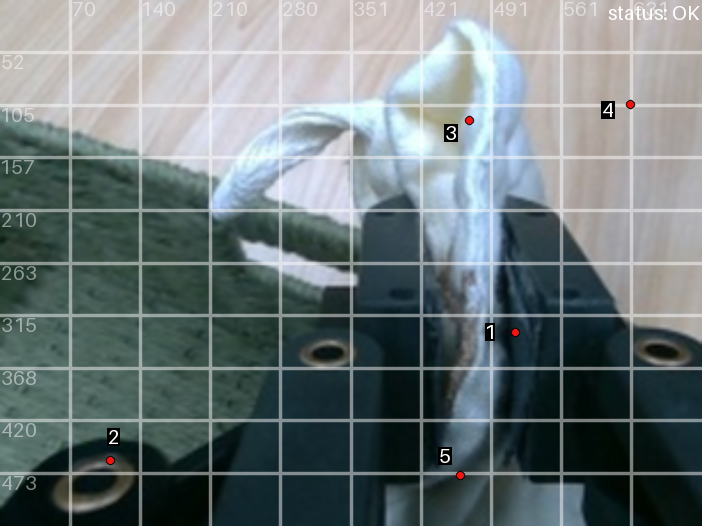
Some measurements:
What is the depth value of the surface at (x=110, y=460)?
64 mm.
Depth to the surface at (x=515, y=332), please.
90 mm.
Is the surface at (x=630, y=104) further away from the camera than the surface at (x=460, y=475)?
Yes.
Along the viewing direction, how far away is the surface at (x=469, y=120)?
108 mm.
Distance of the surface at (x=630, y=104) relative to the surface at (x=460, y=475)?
287 mm.
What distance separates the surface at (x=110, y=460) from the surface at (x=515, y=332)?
53 mm.
